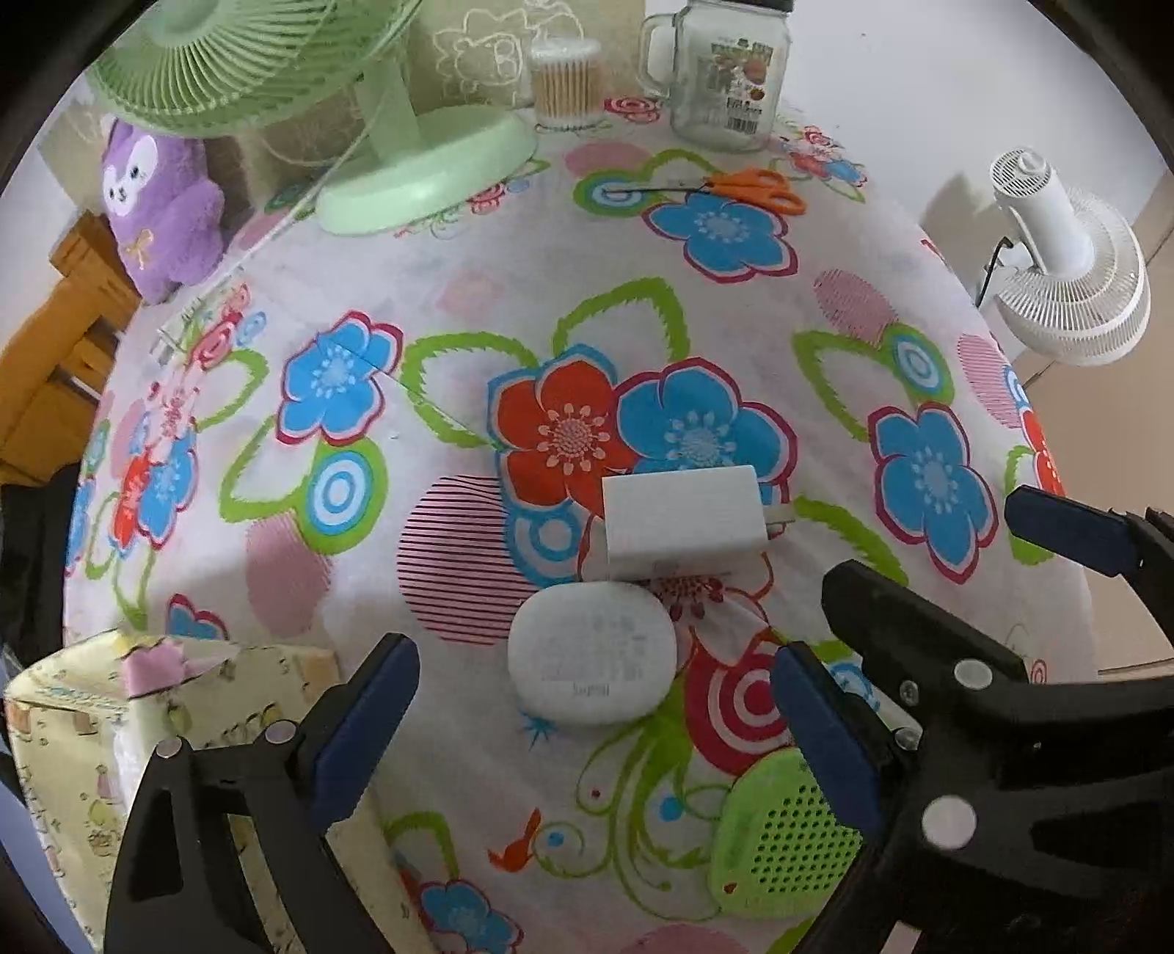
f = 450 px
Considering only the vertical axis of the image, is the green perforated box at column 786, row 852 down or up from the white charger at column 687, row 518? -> down
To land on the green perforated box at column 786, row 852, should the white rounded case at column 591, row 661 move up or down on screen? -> down
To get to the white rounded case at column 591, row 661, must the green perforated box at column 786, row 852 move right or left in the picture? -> left
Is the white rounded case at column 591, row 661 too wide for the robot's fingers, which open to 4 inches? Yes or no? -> No
